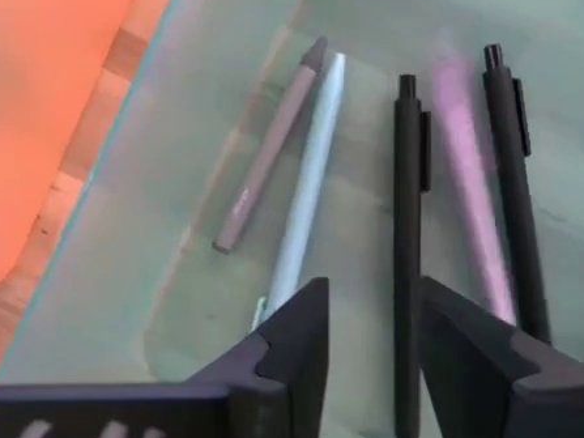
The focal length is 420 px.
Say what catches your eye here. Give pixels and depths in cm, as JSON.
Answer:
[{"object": "black pen", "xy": [406, 234], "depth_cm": 15.4}]

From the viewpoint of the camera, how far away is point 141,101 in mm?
173

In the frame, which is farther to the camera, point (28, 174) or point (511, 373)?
point (28, 174)

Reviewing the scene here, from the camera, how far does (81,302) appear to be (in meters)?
0.179

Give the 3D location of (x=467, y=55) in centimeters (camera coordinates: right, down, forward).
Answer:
(6.7, -6.3, 15.7)

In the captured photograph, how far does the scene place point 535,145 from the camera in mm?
155

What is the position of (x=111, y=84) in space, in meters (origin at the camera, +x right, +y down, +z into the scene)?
(-0.070, -0.053, 0.174)

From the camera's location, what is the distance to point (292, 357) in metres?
0.065

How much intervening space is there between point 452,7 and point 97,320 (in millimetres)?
187

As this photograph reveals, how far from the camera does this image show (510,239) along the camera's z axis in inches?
6.04

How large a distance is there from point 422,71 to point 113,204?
0.133 metres

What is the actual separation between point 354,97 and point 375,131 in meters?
0.015

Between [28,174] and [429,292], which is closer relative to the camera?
[429,292]

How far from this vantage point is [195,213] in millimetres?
172

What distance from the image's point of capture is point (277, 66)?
166mm

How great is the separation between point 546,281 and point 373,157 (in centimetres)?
8.4

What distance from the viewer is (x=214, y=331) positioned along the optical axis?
17.3 centimetres
